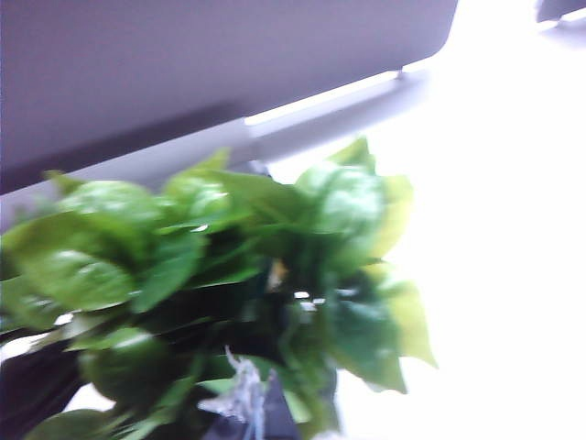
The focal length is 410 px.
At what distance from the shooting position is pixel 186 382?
0.20 m

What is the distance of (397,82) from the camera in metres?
0.77

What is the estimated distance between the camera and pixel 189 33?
534 mm

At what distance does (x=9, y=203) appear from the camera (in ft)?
1.84

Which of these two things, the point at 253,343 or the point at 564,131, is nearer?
the point at 253,343

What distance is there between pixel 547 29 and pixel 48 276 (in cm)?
101.8

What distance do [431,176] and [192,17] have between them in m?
0.39

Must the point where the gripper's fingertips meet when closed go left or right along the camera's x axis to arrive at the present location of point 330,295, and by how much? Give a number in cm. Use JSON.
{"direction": "right", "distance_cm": 2.5}

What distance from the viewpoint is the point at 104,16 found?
0.48 m

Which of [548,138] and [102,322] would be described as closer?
[102,322]

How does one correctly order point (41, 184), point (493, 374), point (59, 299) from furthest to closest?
point (41, 184), point (493, 374), point (59, 299)

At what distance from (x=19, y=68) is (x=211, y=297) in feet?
1.44

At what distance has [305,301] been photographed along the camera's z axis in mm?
238

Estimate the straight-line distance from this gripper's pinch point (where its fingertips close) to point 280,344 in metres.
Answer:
0.12

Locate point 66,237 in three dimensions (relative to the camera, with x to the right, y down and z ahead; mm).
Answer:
(-121, 9, 215)

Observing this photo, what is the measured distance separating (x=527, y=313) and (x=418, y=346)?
0.30 meters

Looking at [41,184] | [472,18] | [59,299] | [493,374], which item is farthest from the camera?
[472,18]

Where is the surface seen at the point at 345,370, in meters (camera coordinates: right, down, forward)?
(0.025, 0.083, 0.231)

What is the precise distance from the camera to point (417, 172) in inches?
24.23

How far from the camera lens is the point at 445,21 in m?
0.71

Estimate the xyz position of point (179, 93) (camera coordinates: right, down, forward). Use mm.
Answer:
(-170, -180, 585)

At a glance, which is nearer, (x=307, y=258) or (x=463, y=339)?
(x=307, y=258)

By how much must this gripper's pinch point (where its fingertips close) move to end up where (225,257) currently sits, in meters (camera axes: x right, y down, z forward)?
(-0.027, -0.021, 0.105)

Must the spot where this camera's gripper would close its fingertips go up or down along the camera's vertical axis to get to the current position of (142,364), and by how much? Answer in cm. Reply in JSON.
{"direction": "down", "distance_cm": 3.4}

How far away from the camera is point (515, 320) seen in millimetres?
457

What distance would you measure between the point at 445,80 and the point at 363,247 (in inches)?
25.43

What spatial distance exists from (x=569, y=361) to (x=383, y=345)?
31.3 cm
